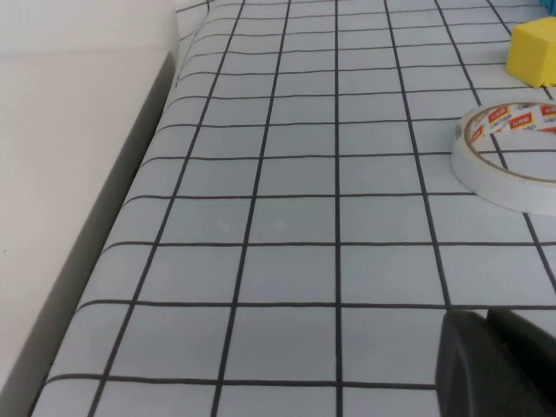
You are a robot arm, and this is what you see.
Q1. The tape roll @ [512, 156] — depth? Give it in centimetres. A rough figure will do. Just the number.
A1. 35

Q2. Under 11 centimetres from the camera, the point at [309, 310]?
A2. No.

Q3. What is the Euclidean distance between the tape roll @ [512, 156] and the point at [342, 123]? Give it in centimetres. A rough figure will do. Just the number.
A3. 12

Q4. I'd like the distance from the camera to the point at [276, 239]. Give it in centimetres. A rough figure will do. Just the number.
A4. 30

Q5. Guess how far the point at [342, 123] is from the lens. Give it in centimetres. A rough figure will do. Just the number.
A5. 40

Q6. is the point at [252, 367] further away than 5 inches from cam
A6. Yes.

